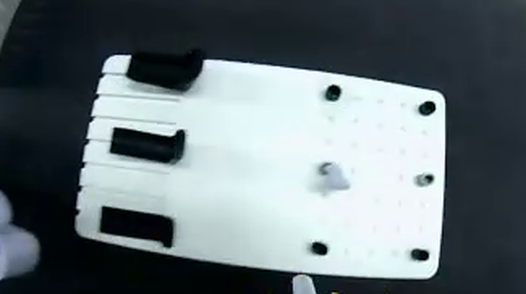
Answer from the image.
From the image, the width of the white board at pixel (243, 199) is estimated at 6.2 in.
Along the camera's viewing axis, the white board at pixel (243, 199) is 9.8 in out.
